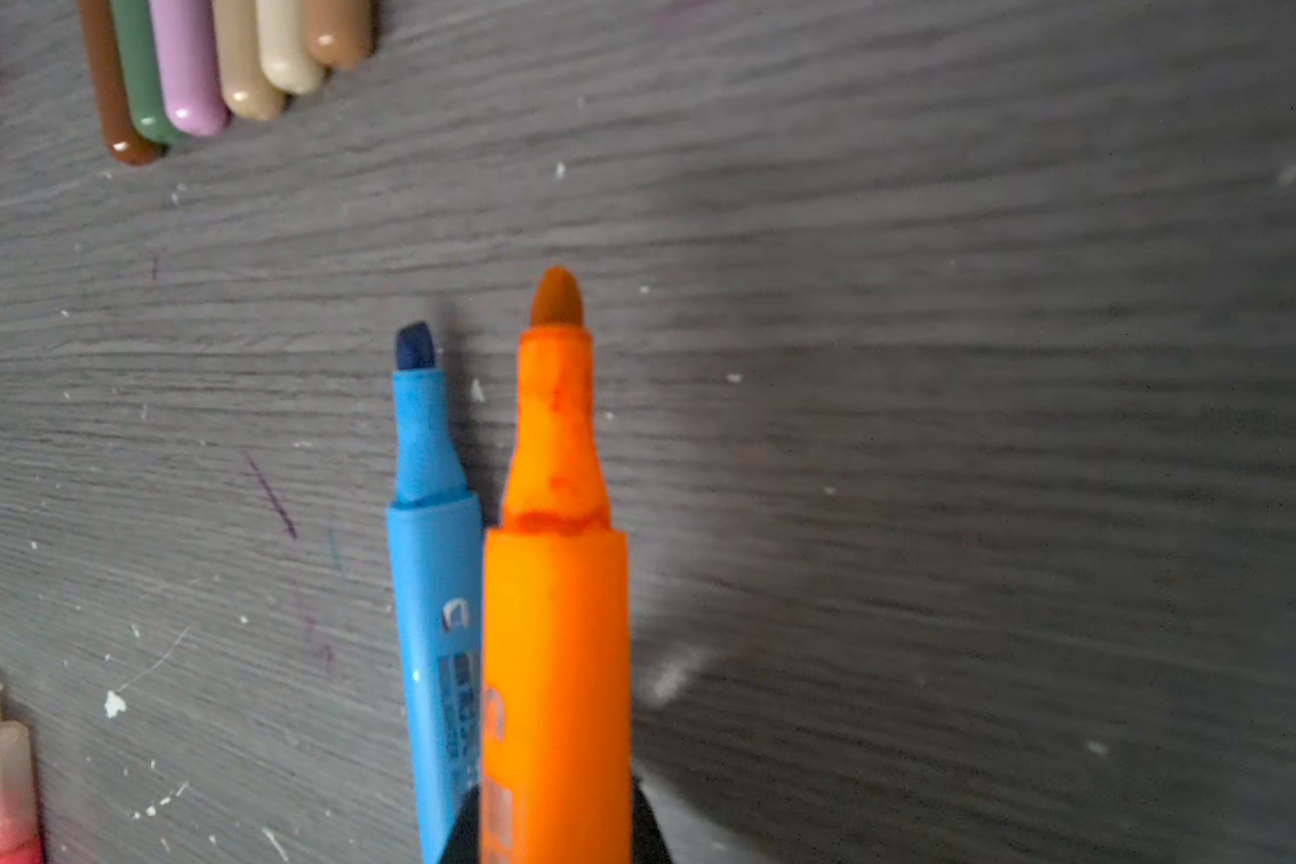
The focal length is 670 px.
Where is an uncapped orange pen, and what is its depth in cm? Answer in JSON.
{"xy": [556, 620], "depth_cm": 6.1}
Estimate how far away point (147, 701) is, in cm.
17.3
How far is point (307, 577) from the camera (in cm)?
13.5
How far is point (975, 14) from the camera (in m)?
0.07
